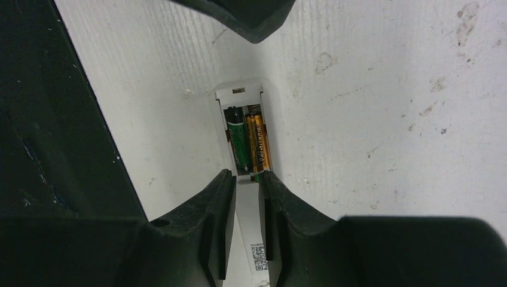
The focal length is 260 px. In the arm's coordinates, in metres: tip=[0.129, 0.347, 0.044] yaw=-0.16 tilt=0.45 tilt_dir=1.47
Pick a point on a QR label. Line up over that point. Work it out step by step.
QR label: at (257, 247)
Spot straight below the gripper: (247, 164)
Offset right in the image ≈ 0.007 m
Offset up in the image ≈ -0.071 m
Image right, in the arm's axes = (cos(yaw), sin(yaw)) = (cos(-0.16), sin(-0.16)) = (0.987, -0.159)
Image up, in the arm's axes = (-sin(yaw), cos(yaw)) = (0.159, 0.987)
Move = offset right · image right + offset up · image up = 0.007 · (0.987, -0.159) + (-0.071) · (0.159, 0.987) = (-0.004, -0.071) m
Target = tip + move = (0.129, 0.347) + (-0.004, -0.071) = (0.125, 0.276) m
Length of the move = √((-0.004)² + (-0.071)²) = 0.071 m
Lined up before the move (within 0.02 m)? 0.071 ≥ 0.02, so no
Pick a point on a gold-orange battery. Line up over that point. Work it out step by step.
Gold-orange battery: at (257, 134)
Spot straight below the gripper: (247, 164)
Offset right in the image ≈ 0.006 m
Offset up in the image ≈ 0.020 m
Image right, in the arm's axes = (cos(yaw), sin(yaw)) = (cos(-0.16), sin(-0.16)) = (0.987, -0.159)
Image up, in the arm's axes = (-sin(yaw), cos(yaw)) = (0.159, 0.987)
Move = offset right · image right + offset up · image up = 0.006 · (0.987, -0.159) + 0.020 · (0.159, 0.987) = (0.009, 0.019) m
Target = tip + move = (0.129, 0.347) + (0.009, 0.019) = (0.138, 0.366) m
Length of the move = √(0.009² + 0.019²) = 0.021 m
Lined up before the move (within 0.02 m)? 0.021 ≥ 0.02, so no
